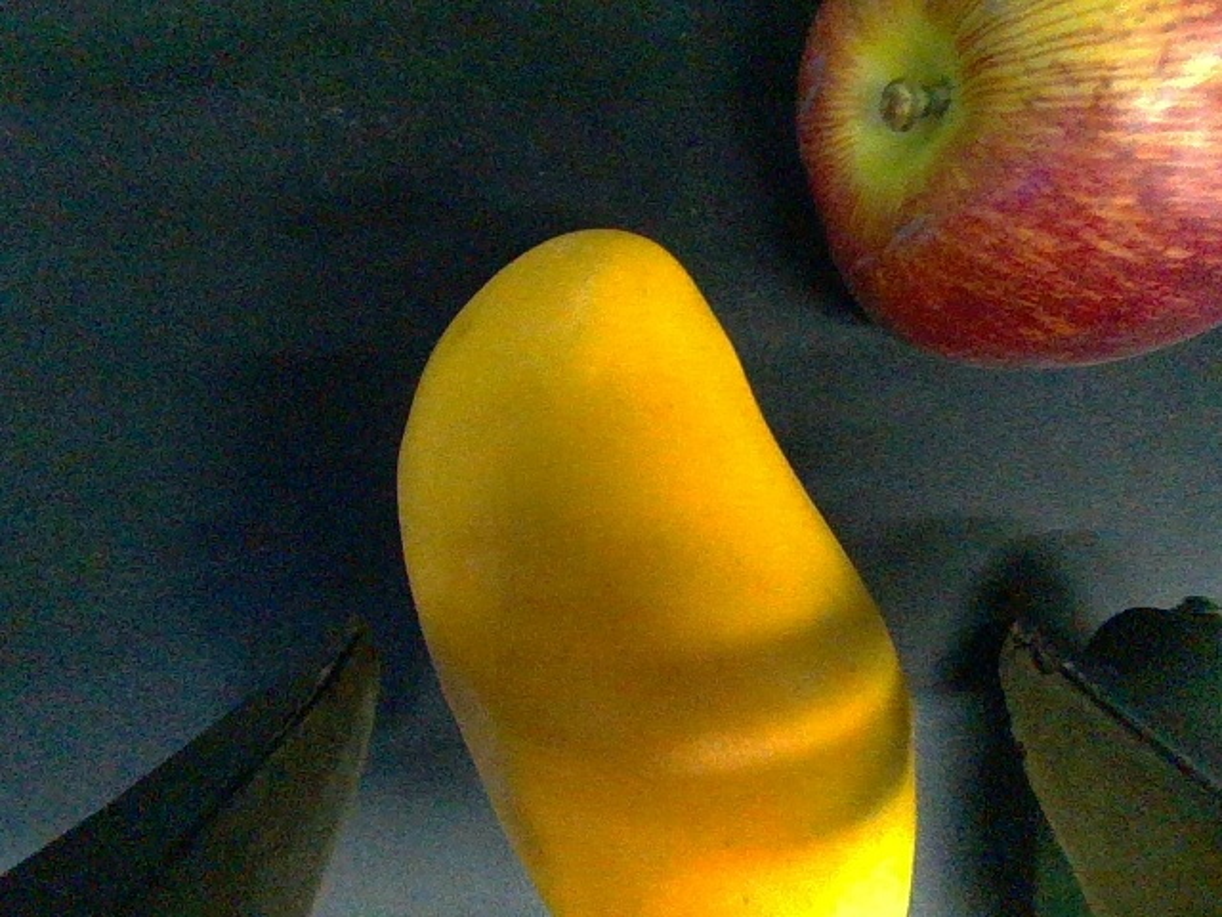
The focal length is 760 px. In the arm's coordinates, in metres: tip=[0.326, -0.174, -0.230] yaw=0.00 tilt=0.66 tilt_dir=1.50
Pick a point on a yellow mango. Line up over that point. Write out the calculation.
Yellow mango: at (650, 612)
Spot straight below the gripper: (671, 638)
Gap right in the picture: about -0.004 m
Gap up in the picture: about 0.004 m
Picture right, in the arm's axes = (cos(yaw), sin(yaw)) = (cos(0.00), sin(0.00)) = (1.000, 0.000)
Picture up, in the arm's axes = (-sin(yaw), cos(yaw)) = (0.000, 1.000)
Move = gap right * picture right + gap up * picture up = -0.004 * (1.000, 0.000) + 0.004 * (0.000, 1.000) = (-0.004, 0.004) m
Goal = tip + move = (0.326, -0.174) + (-0.004, 0.004) = (0.322, -0.170) m
Length of the move = sqrt((-0.004)^2 + 0.004^2) = 0.006 m
Lined up before moving (within 0.02 m)? 0.006 < 0.02, so yes
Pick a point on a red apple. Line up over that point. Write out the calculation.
Red apple: at (1032, 172)
Spot straight below the gripper: (671, 638)
Gap right in the picture: about 0.037 m
Gap up in the picture: about 0.054 m
Picture right, in the arm's axes = (cos(yaw), sin(yaw)) = (cos(0.00), sin(0.00)) = (1.000, 0.000)
Picture up, in the arm's axes = (-sin(yaw), cos(yaw)) = (0.000, 1.000)
Move = gap right * picture right + gap up * picture up = 0.037 * (1.000, 0.000) + 0.054 * (0.000, 1.000) = (0.037, 0.054) m
Goal = tip + move = (0.326, -0.174) + (0.037, 0.054) = (0.363, -0.120) m
Length of the move = sqrt(0.037^2 + 0.054^2) = 0.065 m
Lined up before moving (within 0.02 m)? 0.065 >= 0.02, so no
